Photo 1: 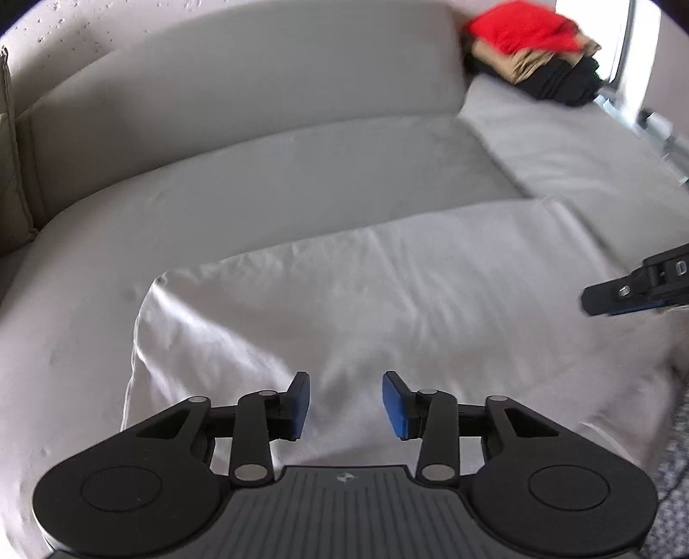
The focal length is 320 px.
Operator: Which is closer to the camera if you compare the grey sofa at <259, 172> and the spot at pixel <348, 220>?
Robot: the spot at pixel <348, 220>
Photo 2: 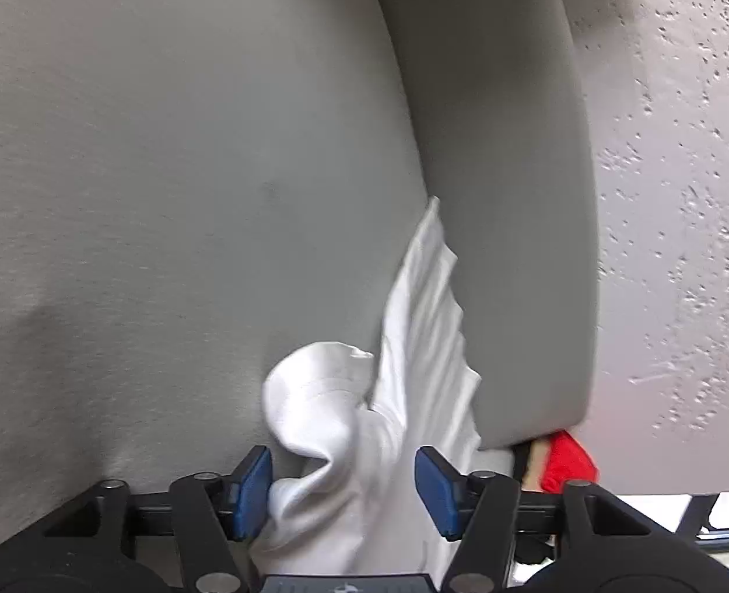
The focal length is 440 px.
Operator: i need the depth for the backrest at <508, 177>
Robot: 539 millimeters
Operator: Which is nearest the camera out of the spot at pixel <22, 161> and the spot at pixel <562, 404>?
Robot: the spot at pixel <22, 161>
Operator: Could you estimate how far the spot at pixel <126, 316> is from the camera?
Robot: 114 millimeters
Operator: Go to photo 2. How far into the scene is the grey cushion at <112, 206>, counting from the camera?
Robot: 112 millimeters
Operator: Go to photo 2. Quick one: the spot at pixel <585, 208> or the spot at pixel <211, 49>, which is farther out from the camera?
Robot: the spot at pixel <585, 208>
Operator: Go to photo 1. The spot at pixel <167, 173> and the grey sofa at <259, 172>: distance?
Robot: 168 millimeters
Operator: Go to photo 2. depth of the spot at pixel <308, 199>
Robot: 232 millimeters
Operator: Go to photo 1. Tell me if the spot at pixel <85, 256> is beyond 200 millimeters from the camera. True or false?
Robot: true
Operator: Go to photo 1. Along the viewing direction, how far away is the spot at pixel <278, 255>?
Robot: 279 millimeters
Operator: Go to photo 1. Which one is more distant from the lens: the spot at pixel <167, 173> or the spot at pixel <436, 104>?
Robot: the spot at pixel <436, 104>
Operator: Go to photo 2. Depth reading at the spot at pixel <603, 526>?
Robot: 76 millimeters
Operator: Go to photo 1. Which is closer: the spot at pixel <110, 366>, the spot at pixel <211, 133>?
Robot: the spot at pixel <110, 366>
